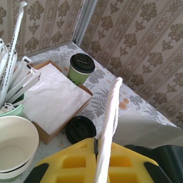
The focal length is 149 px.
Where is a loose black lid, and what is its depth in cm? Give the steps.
Pixel: (80, 129)
Edges: (65, 133), (93, 123)
Size in pixels = √((93 - 65)² + (133 - 123)²) = 30 px
Actual size ≈ 8.9 cm
Distance from the camera = focal length × actual size / size in pixels = 149 × 8.9 / 30 = 44.2 cm
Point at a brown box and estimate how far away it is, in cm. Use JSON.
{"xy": [52, 135], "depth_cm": 37.5}
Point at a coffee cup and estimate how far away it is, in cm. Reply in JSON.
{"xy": [80, 70], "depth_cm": 48.4}
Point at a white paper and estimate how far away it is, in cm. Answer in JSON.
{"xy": [55, 99], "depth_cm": 45.5}
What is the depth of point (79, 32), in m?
0.790
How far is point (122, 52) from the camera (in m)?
0.726
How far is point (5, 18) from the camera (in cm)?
44.4
